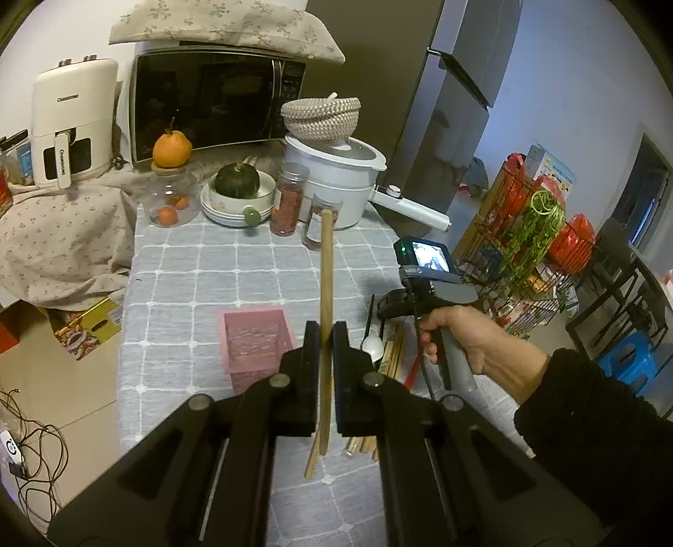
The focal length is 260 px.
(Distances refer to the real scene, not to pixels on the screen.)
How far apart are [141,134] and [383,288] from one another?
0.59m

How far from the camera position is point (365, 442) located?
0.26 m

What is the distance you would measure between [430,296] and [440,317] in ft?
0.09

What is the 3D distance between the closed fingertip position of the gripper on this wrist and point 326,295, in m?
0.02

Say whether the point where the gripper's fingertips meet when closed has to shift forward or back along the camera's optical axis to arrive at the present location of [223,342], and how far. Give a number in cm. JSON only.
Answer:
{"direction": "forward", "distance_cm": 9.9}

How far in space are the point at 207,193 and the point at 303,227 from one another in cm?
23.0

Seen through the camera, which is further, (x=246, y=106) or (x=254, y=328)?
(x=246, y=106)

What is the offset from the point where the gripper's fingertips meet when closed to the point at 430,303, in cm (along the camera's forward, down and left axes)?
(14.0, 0.8, -11.7)

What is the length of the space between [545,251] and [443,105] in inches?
18.70

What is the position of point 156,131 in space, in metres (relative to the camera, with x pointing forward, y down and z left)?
(0.404, -0.282, 0.355)

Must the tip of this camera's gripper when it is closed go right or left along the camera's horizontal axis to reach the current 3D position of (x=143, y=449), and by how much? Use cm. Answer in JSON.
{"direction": "left", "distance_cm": 4.6}

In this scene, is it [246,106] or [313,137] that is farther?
[246,106]

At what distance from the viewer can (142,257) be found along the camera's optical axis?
0.39 meters

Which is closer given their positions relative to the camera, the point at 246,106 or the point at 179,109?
the point at 179,109

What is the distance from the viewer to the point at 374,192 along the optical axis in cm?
57.4

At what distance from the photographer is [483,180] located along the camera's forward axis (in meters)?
2.27

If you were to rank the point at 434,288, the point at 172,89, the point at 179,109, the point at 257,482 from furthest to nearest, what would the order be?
1. the point at 179,109
2. the point at 172,89
3. the point at 434,288
4. the point at 257,482

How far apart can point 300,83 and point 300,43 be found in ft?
0.42

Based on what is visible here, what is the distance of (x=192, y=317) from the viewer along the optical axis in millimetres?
341

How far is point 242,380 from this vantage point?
234mm

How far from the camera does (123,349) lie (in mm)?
267

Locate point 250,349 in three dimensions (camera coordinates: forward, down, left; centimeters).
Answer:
(30.9, 10.7, 9.6)

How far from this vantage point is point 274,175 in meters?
0.75

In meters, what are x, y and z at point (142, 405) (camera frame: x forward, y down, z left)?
(0.222, 0.173, 0.224)

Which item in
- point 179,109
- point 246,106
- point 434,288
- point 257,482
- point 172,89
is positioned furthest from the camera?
point 246,106

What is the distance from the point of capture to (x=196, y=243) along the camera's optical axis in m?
0.46

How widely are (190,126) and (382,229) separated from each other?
0.53 metres
